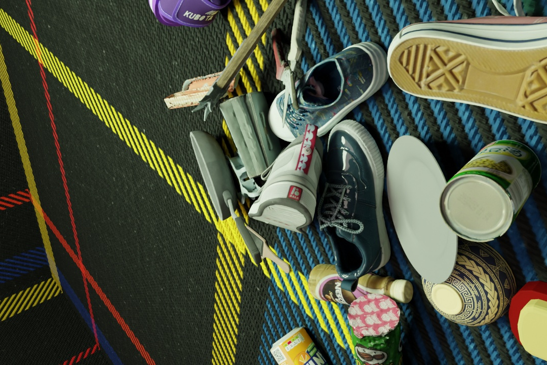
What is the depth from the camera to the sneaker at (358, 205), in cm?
64.7
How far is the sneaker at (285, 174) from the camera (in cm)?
70.5
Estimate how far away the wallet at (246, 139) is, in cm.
74.0
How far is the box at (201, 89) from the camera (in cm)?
84.5
